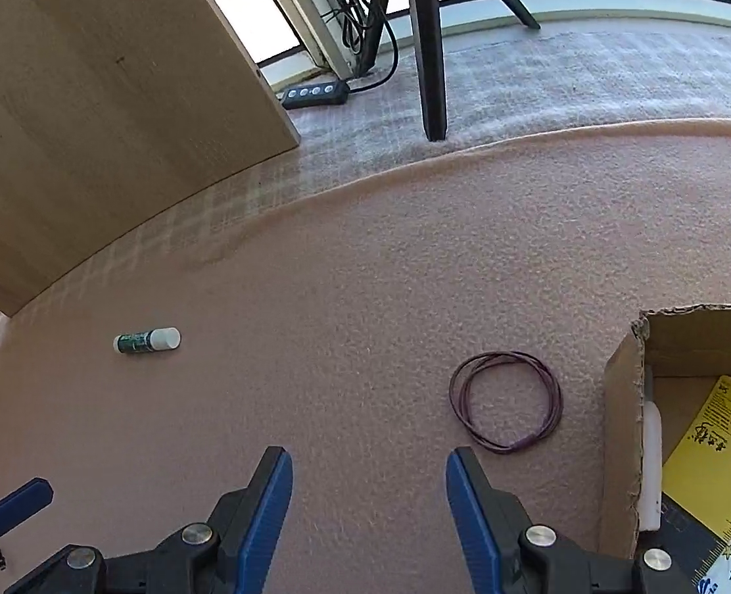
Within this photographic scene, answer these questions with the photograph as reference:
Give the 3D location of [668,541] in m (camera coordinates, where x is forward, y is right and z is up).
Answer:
(0.109, 0.126, -0.094)

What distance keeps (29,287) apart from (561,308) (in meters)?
0.617

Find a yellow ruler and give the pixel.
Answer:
(728, 456)

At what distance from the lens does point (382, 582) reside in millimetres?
162

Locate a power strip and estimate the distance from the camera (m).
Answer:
(315, 92), 0.339 m

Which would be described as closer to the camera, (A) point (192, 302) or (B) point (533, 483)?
(B) point (533, 483)

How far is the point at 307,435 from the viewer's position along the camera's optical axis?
0.211 metres

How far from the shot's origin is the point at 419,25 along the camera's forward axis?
0.229m

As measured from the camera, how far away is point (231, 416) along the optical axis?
23.4 cm

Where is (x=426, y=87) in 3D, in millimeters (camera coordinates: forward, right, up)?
(256, 41, 148)

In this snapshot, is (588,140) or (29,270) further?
(29,270)

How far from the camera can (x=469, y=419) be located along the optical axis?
0.606 feet

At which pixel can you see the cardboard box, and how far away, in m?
[622,423], 0.121 m

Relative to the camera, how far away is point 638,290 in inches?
7.10

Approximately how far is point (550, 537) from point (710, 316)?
107 millimetres

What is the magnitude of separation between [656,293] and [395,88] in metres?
0.263

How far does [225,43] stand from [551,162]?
9.53 inches

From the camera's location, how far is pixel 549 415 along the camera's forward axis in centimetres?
17.1

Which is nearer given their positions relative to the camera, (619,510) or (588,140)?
(619,510)

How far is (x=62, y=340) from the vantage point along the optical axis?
0.361 metres
